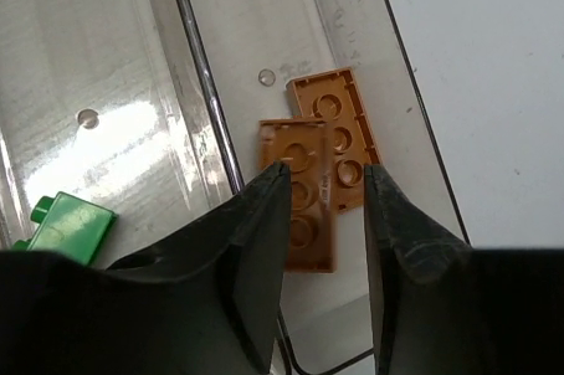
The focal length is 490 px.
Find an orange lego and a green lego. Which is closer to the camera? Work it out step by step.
Orange lego: pixel (298, 140), depth ~ 21.1 cm
Green lego: pixel (72, 230), depth ~ 16.1 cm
Comparison: 16.1 < 21.1
Closer to the camera: green lego
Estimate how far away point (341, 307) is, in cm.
22.5
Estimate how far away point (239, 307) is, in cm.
7.9
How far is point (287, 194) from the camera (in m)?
0.14
